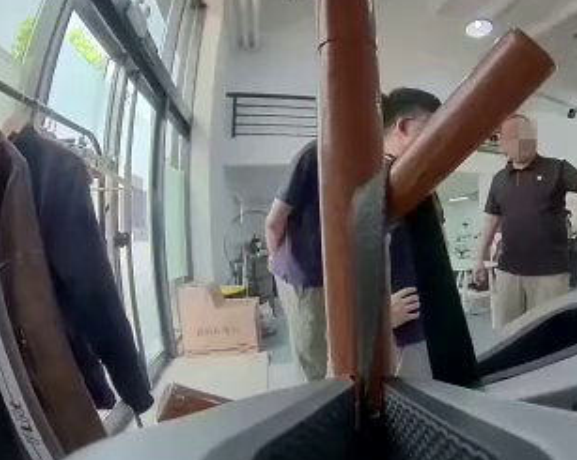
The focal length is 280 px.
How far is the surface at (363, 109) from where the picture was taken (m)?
0.12 m

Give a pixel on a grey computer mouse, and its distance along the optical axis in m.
Not in view

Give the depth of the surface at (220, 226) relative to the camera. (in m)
4.06 m

